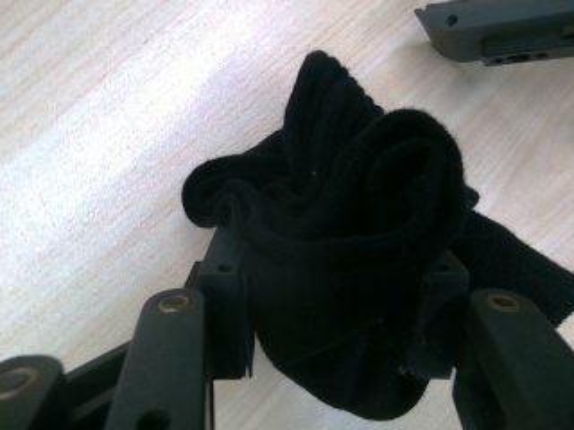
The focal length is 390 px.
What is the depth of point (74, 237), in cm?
10.9
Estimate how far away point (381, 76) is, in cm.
12.7
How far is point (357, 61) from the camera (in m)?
0.125
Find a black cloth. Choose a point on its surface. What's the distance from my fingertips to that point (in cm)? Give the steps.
Where the fingertips would meet: pixel (313, 241), depth ≈ 11.4 cm
Black cloth: pixel (345, 199), depth ≈ 7.6 cm
Forward = object depth - fingertip depth = 7.6 - 11.4 = -3.8 cm
Right of the fingertips ≈ 0.3 cm
Down from the fingertips ≈ -1.0 cm
Distance = √(forward² + right² + down²) = √((-3.8)² + 0.3² + (-1.0)²) = 3.9 cm
